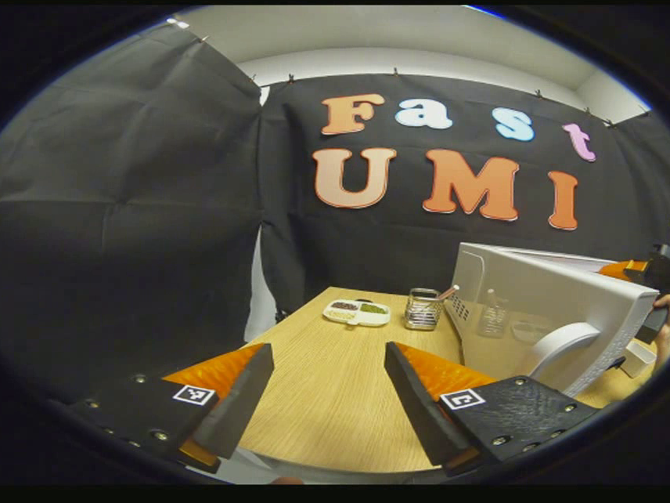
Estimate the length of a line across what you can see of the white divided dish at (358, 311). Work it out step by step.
Actual size ≈ 17.8 cm
Opposite edges: (323, 309), (390, 315)
Size in the image = √((390 − 323)² + (315 − 309)²) = 67 px
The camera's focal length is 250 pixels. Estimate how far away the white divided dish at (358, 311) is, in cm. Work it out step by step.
Depth = focal length × actual size / size in the image = 250 × 17.8 / 67 = 66.4 cm
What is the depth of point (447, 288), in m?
0.85
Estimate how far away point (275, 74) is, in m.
1.07
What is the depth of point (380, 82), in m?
0.87
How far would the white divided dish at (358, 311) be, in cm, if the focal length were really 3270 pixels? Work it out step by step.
Depth = focal length × actual size / size in the image = 3270 × 17.8 / 67 = 868.7 cm
